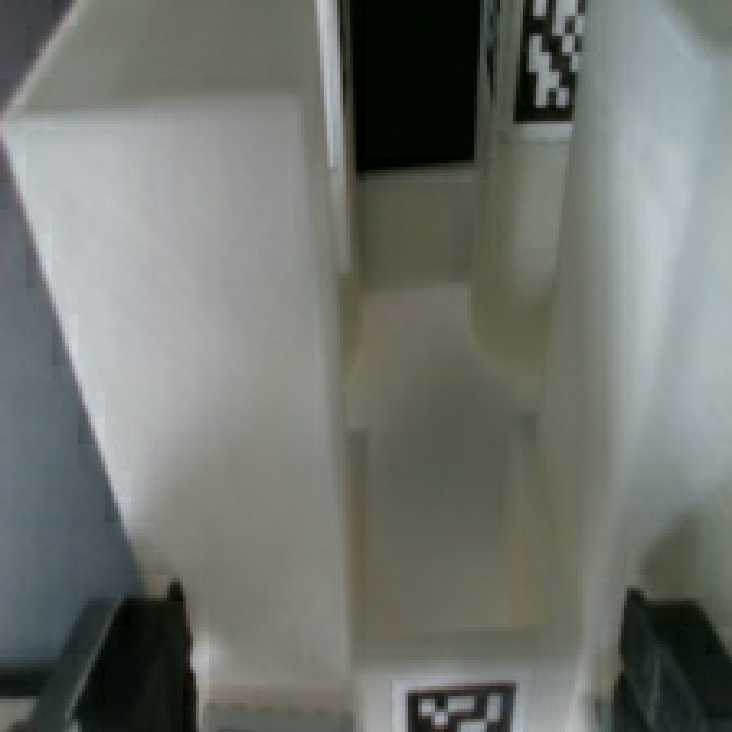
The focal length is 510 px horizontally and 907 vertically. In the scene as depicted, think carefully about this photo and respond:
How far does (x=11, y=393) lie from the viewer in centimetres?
19.5

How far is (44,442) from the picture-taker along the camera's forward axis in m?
0.206

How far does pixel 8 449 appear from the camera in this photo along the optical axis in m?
0.205

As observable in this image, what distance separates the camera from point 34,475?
0.693ft

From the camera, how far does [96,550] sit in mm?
229

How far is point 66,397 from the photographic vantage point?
19.7 cm

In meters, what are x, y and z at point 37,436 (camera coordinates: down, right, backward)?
(0.017, -0.132, -0.204)

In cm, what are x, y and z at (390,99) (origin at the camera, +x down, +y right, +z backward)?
(-4.4, 0.6, -15.4)

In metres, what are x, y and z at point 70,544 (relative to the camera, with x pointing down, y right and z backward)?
(0.045, -0.132, -0.227)

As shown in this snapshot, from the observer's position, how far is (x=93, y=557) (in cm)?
23.1

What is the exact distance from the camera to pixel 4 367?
19.1 centimetres

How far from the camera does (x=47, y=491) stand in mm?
215
